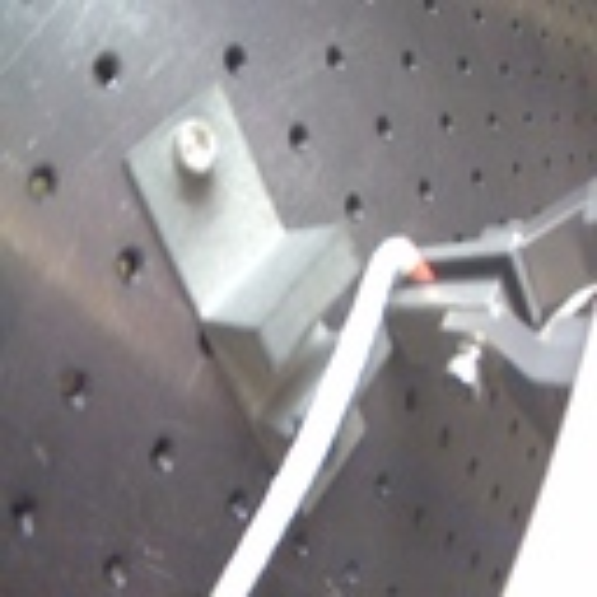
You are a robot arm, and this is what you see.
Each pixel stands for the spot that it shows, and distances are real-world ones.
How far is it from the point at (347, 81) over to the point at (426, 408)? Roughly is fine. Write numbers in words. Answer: eighty-six millimetres
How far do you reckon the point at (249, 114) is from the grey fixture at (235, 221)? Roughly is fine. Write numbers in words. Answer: twenty-two millimetres
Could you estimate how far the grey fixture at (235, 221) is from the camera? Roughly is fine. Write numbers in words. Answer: one hundred sixteen millimetres
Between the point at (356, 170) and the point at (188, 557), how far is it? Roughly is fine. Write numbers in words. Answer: ninety-four millimetres
